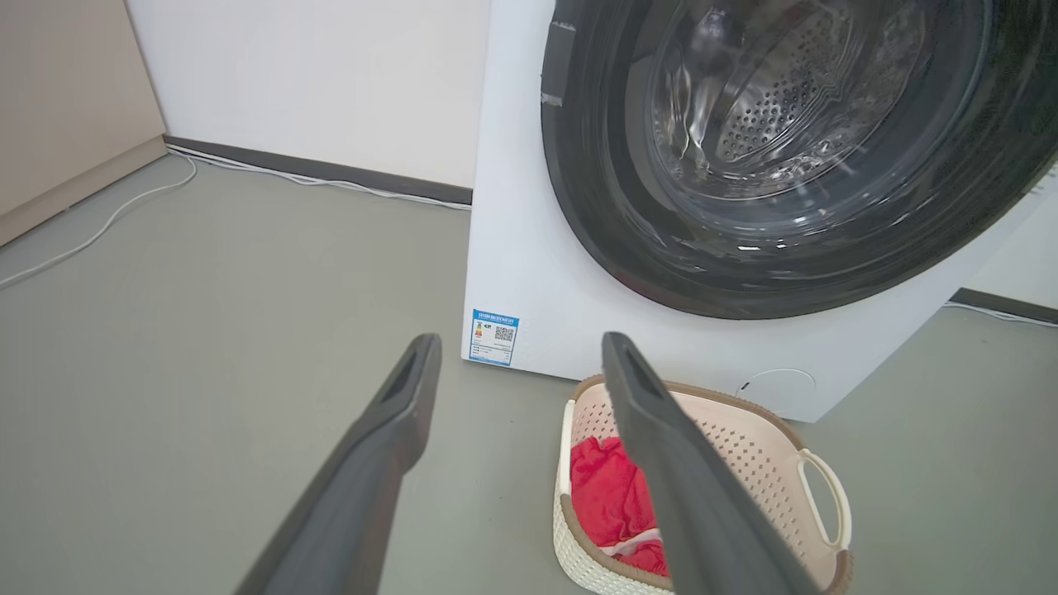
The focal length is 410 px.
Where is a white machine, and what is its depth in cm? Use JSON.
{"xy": [765, 249], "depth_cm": 49.4}
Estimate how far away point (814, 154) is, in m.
0.459
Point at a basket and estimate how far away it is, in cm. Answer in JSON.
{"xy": [762, 449], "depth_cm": 54.4}
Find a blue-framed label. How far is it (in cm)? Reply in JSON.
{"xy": [493, 329], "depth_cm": 66.2}
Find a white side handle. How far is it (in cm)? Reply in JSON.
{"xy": [843, 540], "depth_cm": 41.0}
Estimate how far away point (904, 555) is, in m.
0.581
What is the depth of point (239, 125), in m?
1.147
